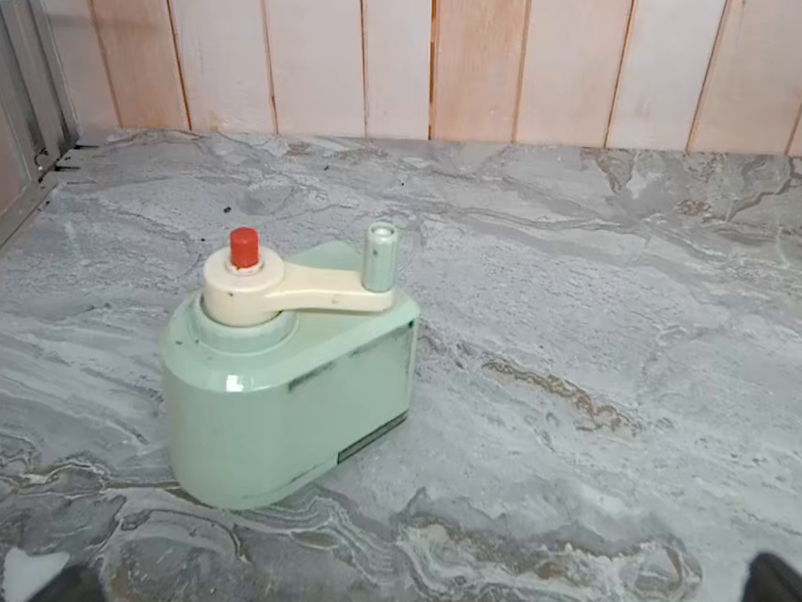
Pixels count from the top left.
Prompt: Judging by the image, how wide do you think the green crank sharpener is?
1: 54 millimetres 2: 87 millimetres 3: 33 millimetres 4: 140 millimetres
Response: 2

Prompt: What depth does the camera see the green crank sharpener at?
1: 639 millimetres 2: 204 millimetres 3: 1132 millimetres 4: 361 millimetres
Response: 2

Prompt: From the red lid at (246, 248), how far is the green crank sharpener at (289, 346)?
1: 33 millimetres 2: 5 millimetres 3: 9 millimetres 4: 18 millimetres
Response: 1

